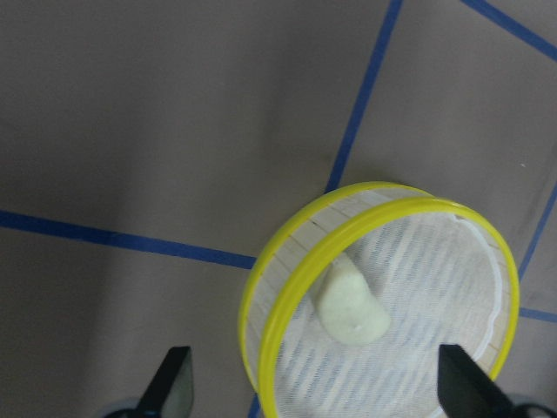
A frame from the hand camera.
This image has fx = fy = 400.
Quick one: depth of point 399,131? Answer: 31.5 centimetres.
For this photo, is point 438,178 or point 112,117 closer to the camera? Answer: Point 112,117.
Which object lies further away from the lens, point 369,353 or point 5,91? Answer: Point 369,353.
